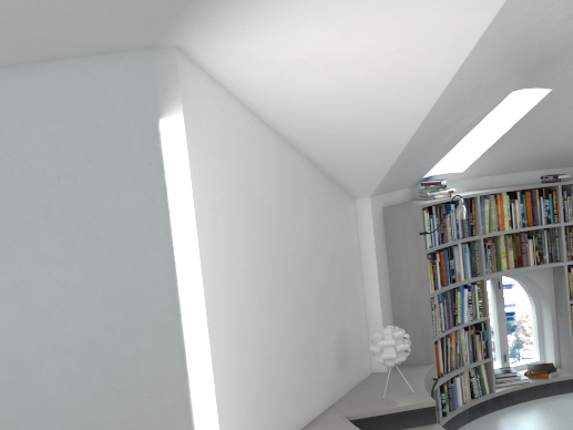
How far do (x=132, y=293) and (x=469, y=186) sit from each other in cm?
429

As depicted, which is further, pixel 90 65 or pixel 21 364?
pixel 21 364

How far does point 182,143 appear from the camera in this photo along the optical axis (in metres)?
5.72

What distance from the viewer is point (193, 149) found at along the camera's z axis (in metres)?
5.77

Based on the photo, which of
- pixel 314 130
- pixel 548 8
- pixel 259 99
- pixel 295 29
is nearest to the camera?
pixel 295 29

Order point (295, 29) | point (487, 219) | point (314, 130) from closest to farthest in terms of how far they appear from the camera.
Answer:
point (295, 29)
point (314, 130)
point (487, 219)

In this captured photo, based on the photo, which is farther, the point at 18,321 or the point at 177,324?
the point at 18,321

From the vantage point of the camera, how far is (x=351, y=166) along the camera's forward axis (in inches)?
291

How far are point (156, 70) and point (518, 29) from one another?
2.12 m

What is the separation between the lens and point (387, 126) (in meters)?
6.58

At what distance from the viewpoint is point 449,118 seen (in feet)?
23.0

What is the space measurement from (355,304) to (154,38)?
10.5 feet

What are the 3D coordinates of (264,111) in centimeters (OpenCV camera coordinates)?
(-14, -68, 649)

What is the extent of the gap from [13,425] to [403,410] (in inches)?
105

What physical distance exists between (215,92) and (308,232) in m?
1.55

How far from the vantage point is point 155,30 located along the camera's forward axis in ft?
18.1

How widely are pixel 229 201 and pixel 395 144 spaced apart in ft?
4.57

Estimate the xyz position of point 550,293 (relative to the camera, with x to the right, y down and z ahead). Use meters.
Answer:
(2.62, 0.78, 9.58)

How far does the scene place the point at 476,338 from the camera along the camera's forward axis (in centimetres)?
895

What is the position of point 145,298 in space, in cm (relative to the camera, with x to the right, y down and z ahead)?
(-83, 50, 594)

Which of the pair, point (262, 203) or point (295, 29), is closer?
point (295, 29)

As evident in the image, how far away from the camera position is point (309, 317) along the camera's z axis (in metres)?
7.13

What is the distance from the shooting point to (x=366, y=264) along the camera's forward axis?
26.7ft
